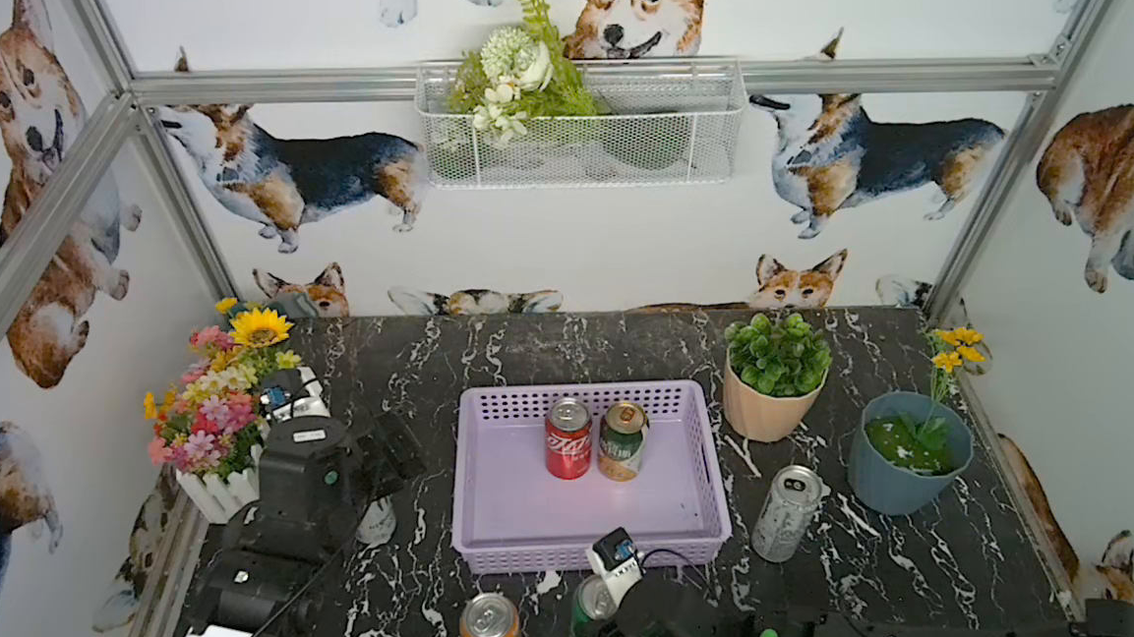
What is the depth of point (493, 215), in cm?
112.2
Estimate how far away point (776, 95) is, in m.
0.995
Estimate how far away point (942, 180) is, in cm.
109.8
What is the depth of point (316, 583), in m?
0.528
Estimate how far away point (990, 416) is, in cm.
115.9
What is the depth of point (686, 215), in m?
1.134
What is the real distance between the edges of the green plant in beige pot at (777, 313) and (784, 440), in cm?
18.2
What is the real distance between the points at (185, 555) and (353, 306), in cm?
48.2
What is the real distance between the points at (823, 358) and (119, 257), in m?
0.924
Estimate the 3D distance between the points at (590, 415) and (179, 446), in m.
0.496
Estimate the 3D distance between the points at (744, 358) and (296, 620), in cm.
68.1
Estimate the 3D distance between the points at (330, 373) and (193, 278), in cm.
25.4
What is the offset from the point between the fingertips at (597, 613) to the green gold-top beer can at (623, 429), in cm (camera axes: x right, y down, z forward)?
4.1, -19.3, 14.8
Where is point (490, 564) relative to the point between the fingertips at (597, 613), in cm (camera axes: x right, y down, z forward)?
-12.9, -2.6, 11.0
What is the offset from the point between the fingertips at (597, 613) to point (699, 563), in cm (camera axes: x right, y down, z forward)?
13.7, -2.2, 13.1
